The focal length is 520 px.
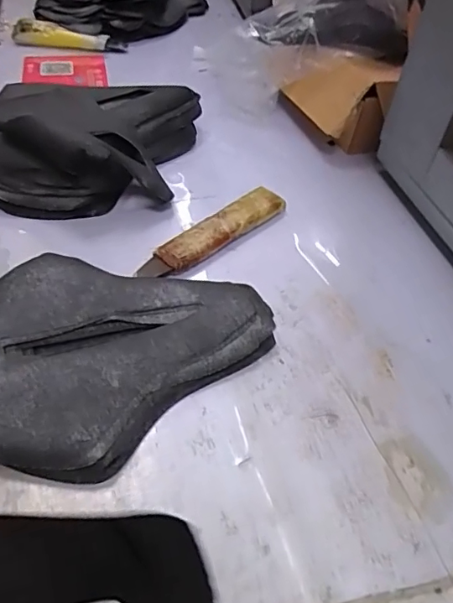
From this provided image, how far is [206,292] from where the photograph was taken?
0.454m

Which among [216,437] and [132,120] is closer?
[216,437]

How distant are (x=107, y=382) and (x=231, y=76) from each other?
1.835 ft

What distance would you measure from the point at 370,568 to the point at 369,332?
0.630ft

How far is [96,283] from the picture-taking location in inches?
17.64

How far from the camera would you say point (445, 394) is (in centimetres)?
43.8

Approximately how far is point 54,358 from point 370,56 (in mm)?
513

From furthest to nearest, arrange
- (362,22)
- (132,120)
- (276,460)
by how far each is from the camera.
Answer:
1. (362,22)
2. (132,120)
3. (276,460)

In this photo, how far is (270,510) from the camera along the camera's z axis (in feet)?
1.190

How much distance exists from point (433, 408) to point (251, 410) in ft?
0.473

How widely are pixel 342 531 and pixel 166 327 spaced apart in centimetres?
19.3

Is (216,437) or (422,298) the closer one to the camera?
(216,437)

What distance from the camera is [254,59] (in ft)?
2.145

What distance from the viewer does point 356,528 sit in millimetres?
362

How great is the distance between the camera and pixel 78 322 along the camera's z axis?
419mm

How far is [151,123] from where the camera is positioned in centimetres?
58.7

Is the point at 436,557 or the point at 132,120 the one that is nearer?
the point at 436,557

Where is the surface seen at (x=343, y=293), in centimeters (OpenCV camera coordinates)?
(11.0, -0.8, 50.3)

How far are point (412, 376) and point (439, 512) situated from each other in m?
0.108

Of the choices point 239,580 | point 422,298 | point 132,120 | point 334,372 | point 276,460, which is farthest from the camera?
point 132,120

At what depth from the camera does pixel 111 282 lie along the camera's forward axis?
1.482 ft

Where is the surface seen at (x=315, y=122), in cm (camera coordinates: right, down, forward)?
(10.7, -21.7, 62.1)

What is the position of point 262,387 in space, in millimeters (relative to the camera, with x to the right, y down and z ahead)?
(28, 67, 425)
